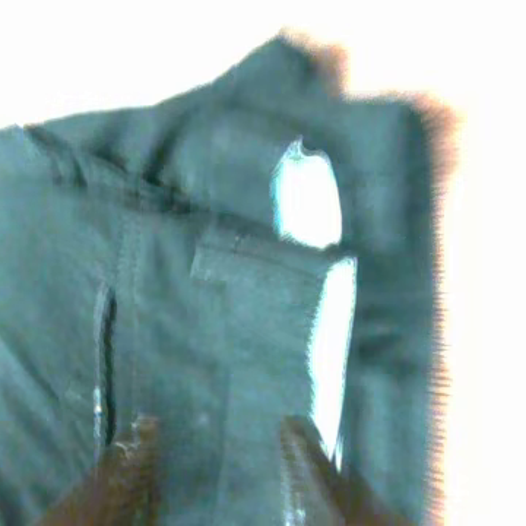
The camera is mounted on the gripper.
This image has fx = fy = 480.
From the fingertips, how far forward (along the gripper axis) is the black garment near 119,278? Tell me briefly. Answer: 5.0 inches from the fingertips.
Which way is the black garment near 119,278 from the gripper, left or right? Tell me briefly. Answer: Left!
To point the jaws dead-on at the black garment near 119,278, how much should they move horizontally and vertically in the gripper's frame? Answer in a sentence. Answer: Move the gripper 2.1 inches to the left and 1.1 inches down.
